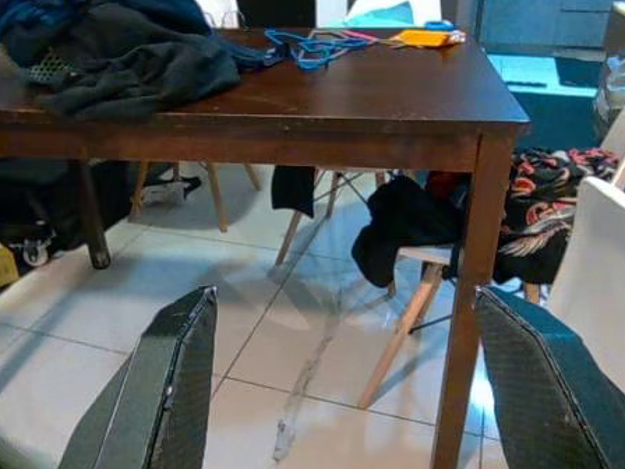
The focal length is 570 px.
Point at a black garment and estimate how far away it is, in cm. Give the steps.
Location: (406, 218)
Edges: (353, 256), (435, 203)
Span in the image = √((435 − 353)² + (256 − 203)²) = 98 px
Actual span ≈ 17.3 cm
Depth = focal length × actual span ÷ span in the image = 570 × 17.3 ÷ 98 = 100.6 cm
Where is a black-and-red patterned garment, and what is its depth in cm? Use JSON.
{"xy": [546, 176], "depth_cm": 88.5}
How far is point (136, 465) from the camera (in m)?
0.070
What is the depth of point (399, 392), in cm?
121.3
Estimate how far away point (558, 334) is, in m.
0.086
